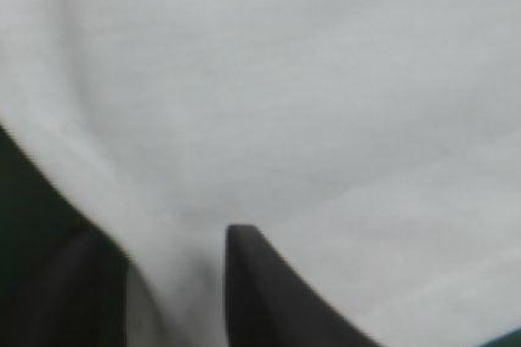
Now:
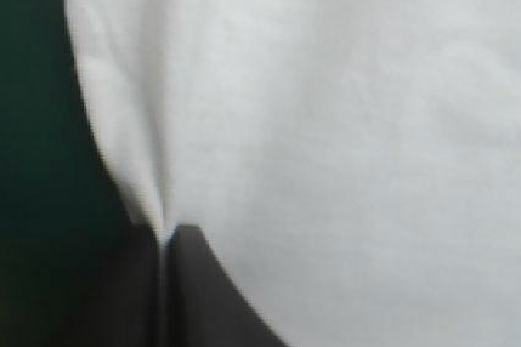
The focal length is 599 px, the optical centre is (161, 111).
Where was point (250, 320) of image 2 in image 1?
on the gripper
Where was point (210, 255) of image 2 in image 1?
on the gripper
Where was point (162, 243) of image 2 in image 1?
on the gripper
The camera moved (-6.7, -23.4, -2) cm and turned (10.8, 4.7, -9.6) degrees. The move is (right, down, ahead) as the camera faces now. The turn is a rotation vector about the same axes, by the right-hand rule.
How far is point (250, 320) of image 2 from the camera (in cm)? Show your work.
In image 1: it moves with the camera, so can't triangulate
Depth by eye ≈ 8.2 cm
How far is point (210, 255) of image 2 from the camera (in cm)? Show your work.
In image 1: it moves with the camera, so can't triangulate
Depth by eye ≈ 10.2 cm
